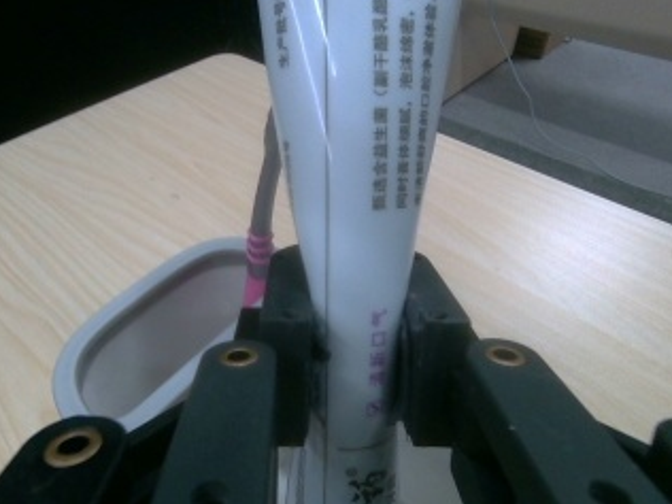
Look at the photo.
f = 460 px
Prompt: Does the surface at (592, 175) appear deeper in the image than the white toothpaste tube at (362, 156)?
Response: Yes.

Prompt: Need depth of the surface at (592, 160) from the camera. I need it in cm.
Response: 146.3

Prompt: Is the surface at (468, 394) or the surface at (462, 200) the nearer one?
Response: surface at (468, 394)

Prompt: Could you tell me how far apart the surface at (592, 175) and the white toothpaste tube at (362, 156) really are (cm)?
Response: 154.5

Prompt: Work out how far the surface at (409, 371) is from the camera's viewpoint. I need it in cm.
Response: 8.1

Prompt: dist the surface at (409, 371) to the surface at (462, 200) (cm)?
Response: 28.5

